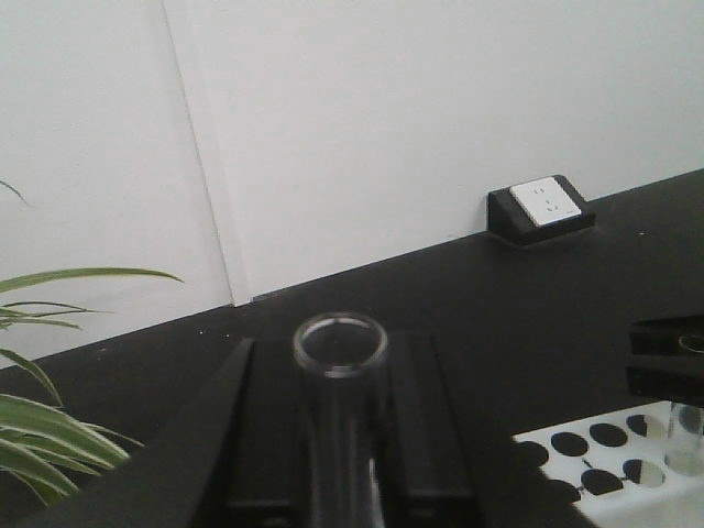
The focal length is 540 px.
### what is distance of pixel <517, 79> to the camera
About 857 mm

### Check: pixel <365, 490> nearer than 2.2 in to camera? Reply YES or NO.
NO

